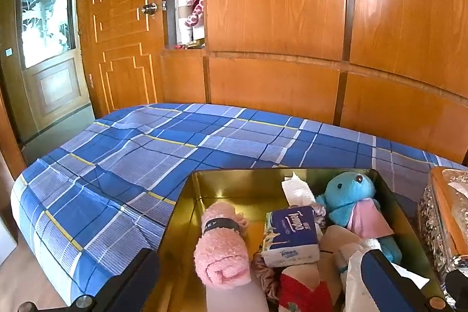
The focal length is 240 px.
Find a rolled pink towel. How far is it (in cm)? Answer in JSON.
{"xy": [221, 250], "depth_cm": 20.7}
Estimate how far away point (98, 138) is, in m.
0.545
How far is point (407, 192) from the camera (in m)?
0.368
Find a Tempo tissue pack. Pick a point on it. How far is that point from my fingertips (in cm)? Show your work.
Where the fingertips would meet: at (259, 241), depth ≈ 13.1 cm
Tempo tissue pack: at (293, 237), depth ≈ 22.0 cm
Forward = object depth - fingertip depth = 22.0 - 13.1 = 8.9 cm
Right of the fingertips ≈ 3.2 cm
Down from the fingertips ≈ 2.0 cm
Total distance = √(forward² + right² + down²) = √(8.9² + 3.2² + 2.0²) = 9.7 cm
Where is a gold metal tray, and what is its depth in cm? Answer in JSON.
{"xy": [183, 239], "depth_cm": 29.1}
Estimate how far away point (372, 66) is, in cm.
46.9
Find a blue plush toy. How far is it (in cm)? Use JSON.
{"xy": [352, 199], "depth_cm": 28.9}
